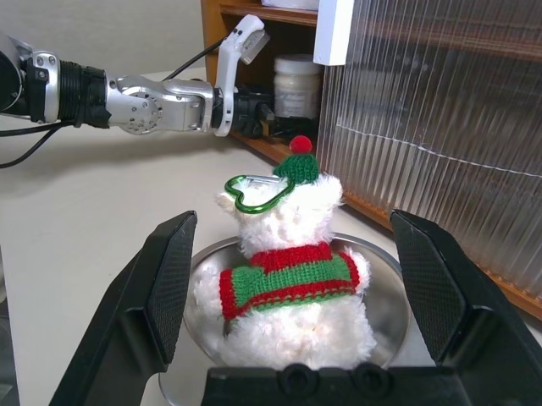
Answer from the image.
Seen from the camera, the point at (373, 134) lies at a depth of 279 millimeters.
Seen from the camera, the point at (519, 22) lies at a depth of 184 millimeters.
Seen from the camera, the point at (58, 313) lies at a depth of 228 millimeters.
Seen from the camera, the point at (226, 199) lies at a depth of 196 millimeters.
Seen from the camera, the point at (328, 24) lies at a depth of 255 millimeters.
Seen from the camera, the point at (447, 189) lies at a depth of 247 millimeters.
